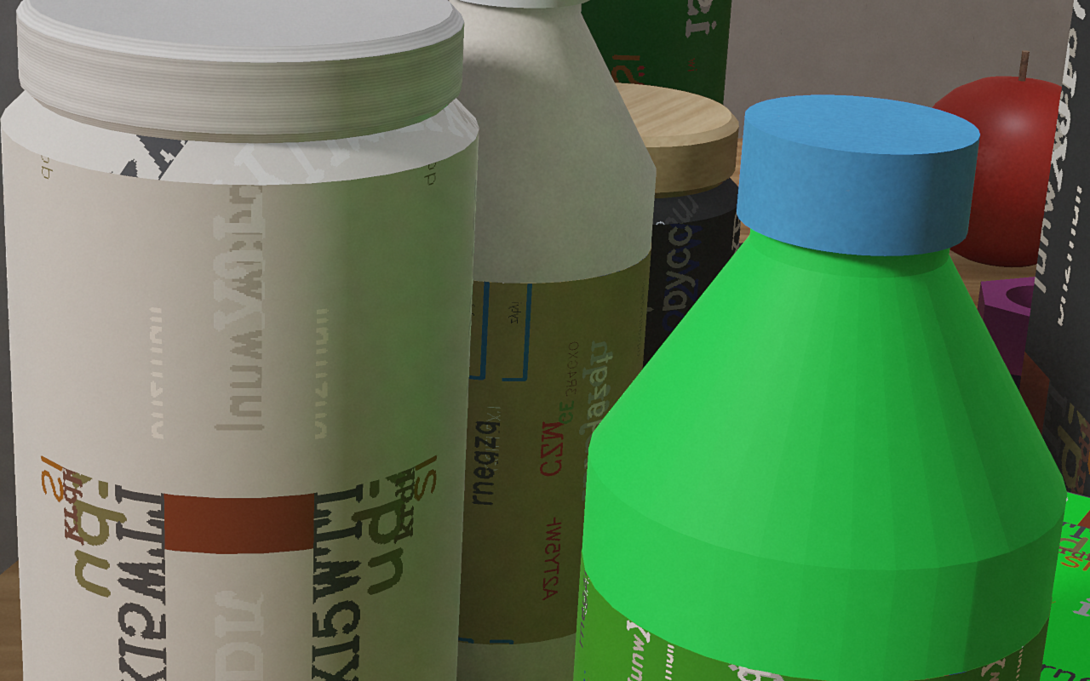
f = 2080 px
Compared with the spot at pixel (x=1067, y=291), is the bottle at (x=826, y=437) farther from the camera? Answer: Nope.
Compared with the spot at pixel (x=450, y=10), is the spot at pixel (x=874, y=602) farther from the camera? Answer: Nope.
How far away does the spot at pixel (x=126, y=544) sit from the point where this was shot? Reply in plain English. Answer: It's 13.2 inches away.
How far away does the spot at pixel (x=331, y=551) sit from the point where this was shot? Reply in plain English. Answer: I'd estimate 13.3 inches.
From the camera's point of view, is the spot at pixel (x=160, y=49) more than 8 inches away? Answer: Yep.
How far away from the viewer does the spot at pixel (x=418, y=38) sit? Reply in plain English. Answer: Roughly 12.8 inches from the viewpoint.
